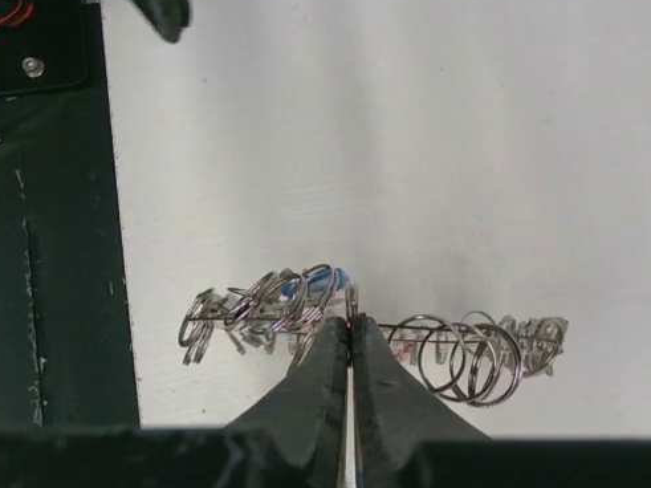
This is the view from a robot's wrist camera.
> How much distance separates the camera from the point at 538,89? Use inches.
About 16.2 in
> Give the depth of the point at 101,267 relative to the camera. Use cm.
About 39.2 cm
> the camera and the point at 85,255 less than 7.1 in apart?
No
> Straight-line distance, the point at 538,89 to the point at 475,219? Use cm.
About 11.0 cm
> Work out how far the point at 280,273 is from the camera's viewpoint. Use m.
About 0.377 m
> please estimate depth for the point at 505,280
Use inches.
About 15.2 in
